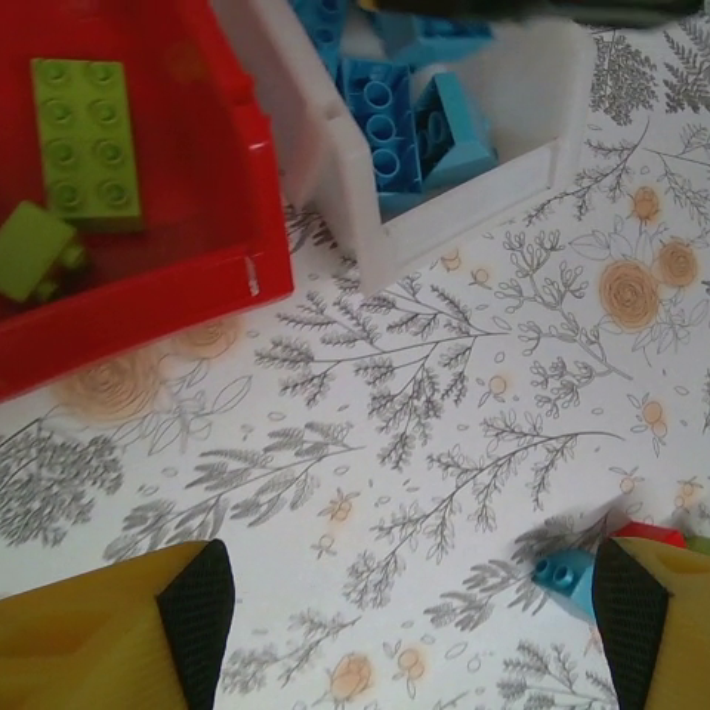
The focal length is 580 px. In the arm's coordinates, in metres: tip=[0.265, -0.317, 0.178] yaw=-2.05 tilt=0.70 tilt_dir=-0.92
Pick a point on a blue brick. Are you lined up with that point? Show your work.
Blue brick: pixel (457, 151)
Spot straight below the gripper: (281, 501)
Offset right in the image: about 0.064 m
Offset up in the image: about 0.145 m
Image right, in the arm's axes = (cos(yaw), sin(yaw)) = (cos(-2.05), sin(-2.05)) = (-0.461, -0.887)
Image up, in the arm's axes = (-sin(yaw), cos(yaw)) = (0.887, -0.461)
Move = offset right * image right + offset up * image up = 0.064 * (-0.461, -0.887) + 0.145 * (0.887, -0.461) = (0.099, -0.124) m
Target = tip + move = (0.265, -0.317) + (0.099, -0.124) = (0.364, -0.441) m
Distance to move = sqrt(0.099^2 + (-0.124)^2) = 0.159 m
Lined up (within 0.02 m)? 0.159 >= 0.02, so no
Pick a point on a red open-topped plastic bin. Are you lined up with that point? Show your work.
Red open-topped plastic bin: pixel (207, 258)
Spot straight below the gripper: (281, 501)
Offset right in the image: about -0.034 m
Offset up in the image: about 0.088 m
Image right, in the arm's axes = (cos(yaw), sin(yaw)) = (cos(-2.05), sin(-2.05)) = (-0.461, -0.887)
Image up, in the arm's axes = (-sin(yaw), cos(yaw)) = (0.887, -0.461)
Move = offset right * image right + offset up * image up = -0.034 * (-0.461, -0.887) + 0.088 * (0.887, -0.461) = (0.094, -0.010) m
Target = tip + move = (0.265, -0.317) + (0.094, -0.010) = (0.359, -0.327) m
Distance to move = sqrt(0.094^2 + (-0.010)^2) = 0.095 m
Lined up (within 0.02 m)? 0.095 >= 0.02, so no
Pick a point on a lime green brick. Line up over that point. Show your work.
Lime green brick: pixel (86, 136)
Spot straight below the gripper: (281, 501)
Offset right in the image: about -0.080 m
Offset up in the image: about 0.140 m
Image right, in the arm's axes = (cos(yaw), sin(yaw)) = (cos(-2.05), sin(-2.05)) = (-0.461, -0.887)
Image up, in the arm's axes = (-sin(yaw), cos(yaw)) = (0.887, -0.461)
Move = offset right * image right + offset up * image up = -0.080 * (-0.461, -0.887) + 0.140 * (0.887, -0.461) = (0.161, 0.006) m
Target = tip + move = (0.265, -0.317) + (0.161, 0.006) = (0.426, -0.311) m
Distance to move = sqrt(0.161^2 + 0.006^2) = 0.161 m
Lined up before moving (within 0.02 m)? 0.161 >= 0.02, so no
